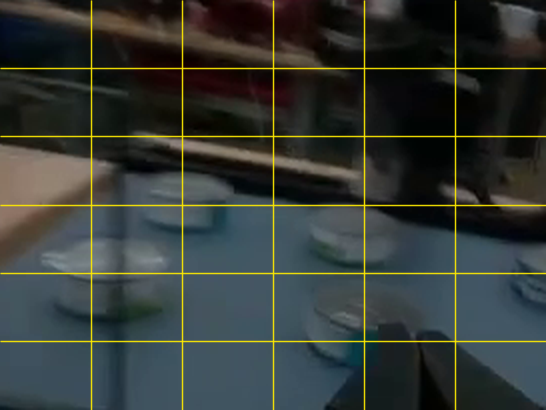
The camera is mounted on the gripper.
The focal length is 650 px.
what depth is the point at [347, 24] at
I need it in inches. 23.8 inches
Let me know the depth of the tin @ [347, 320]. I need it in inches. 17.0 inches
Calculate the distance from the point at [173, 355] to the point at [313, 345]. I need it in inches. 3.8 inches
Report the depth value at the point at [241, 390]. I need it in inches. 15.8 inches
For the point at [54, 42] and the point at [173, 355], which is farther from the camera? the point at [54, 42]
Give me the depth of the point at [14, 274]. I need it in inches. 20.4 inches
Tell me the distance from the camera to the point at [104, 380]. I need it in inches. 15.8 inches
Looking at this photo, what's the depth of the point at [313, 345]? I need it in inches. 17.9 inches
